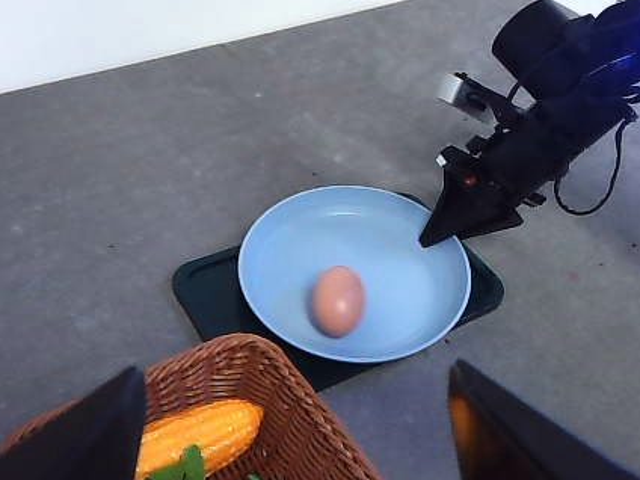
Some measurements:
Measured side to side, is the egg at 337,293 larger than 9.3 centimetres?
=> No.
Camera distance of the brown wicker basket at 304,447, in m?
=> 0.458 metres.
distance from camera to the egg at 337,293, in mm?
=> 584 millimetres.
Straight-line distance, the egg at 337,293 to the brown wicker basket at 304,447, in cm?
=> 15.7 centimetres.
